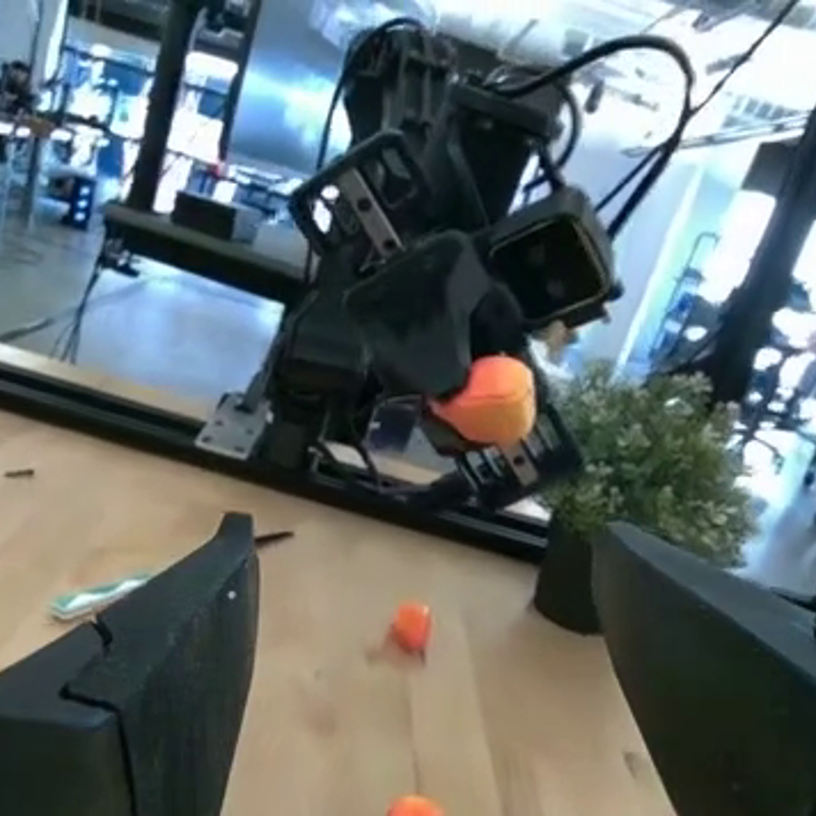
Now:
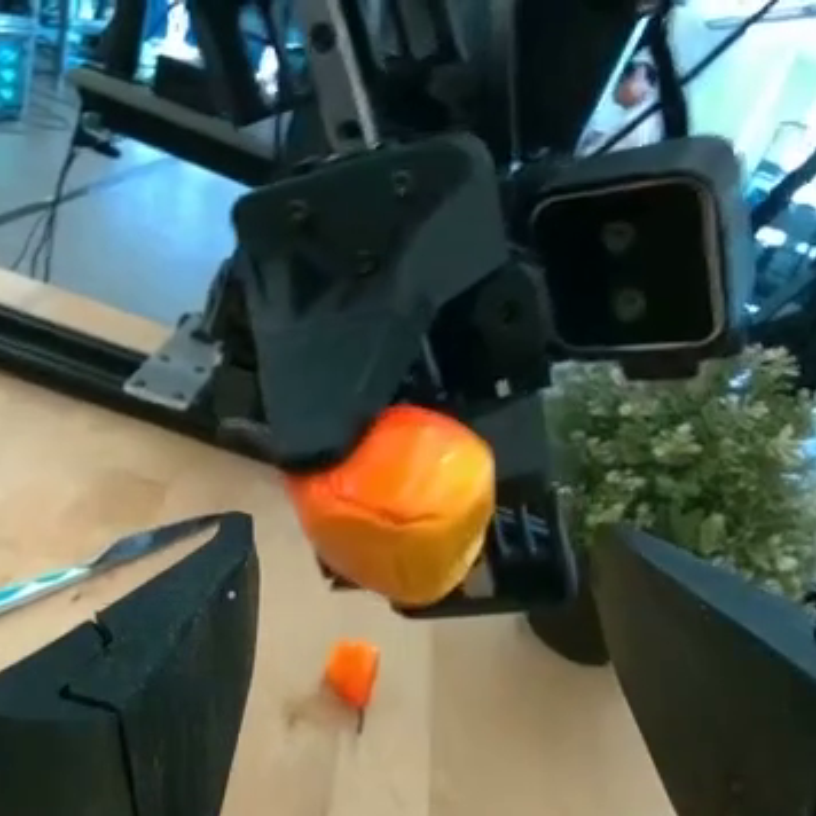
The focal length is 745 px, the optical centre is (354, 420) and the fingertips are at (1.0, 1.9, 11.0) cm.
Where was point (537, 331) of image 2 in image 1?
[514, 318]
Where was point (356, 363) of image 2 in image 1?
[451, 347]
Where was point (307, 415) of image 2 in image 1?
[440, 375]
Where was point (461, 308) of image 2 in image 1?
[476, 315]
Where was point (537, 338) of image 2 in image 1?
[515, 322]
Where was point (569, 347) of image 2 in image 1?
[531, 322]
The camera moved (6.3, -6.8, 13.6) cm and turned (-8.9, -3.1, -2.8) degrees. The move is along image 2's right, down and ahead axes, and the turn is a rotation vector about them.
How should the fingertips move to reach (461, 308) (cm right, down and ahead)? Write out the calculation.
Same point in image 1: (476, 315)
Lens distortion: small
Corrected for the turn = (476, 315) rotated by (8.9, 3.1, 2.8) degrees = (531, 199)
Shift in y = 199 - 308 = -109 px
Pixels from centre = 199 - 420 = -221 px
Depth = (focal length × move down - pixels from centre × move ahead) / shift = (745 × (-6.8) - (-221) × 13.6) / (-109) = (-5066 - (-3005.6)) / (-109) = -2060.4 / (-109) = 18.9 cm
Right of the camera = (x - centre x) × depth / focal length = (461 - 354) × 18.9 / 745 = 2.7 cm
Down from the camera = (y - centre y) × depth / focal length = (308 - 420) × 18.9 / 745 = -2.8 cm
From the fingertips = (right, down, depth) - fingertips = (2.7, -2.8, 18.9) - (1.0, 1.9, 11.0) = (1.7, -4.7, 7.9) cm
If I closed now, would that point be between the fingertips? no
